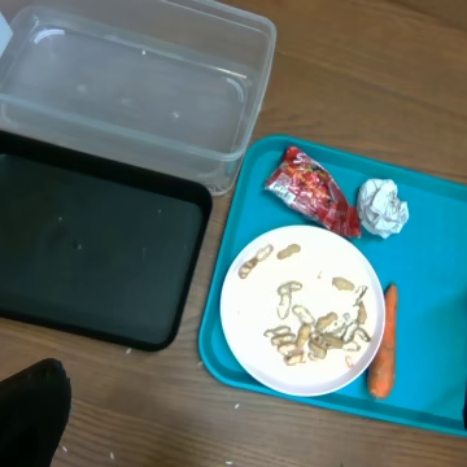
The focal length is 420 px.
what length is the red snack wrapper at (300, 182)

The actual length of the red snack wrapper at (300, 182) is close to 12.0 cm.

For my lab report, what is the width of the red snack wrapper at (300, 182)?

Edge to edge, the red snack wrapper at (300, 182) spans 5.4 cm.

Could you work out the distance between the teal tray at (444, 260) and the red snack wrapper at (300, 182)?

The distance separating the teal tray at (444, 260) and the red snack wrapper at (300, 182) is roughly 20.8 cm.

